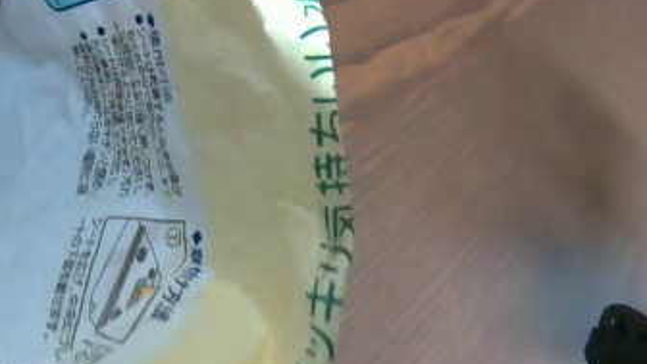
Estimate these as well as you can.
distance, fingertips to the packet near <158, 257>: 2.8 centimetres.
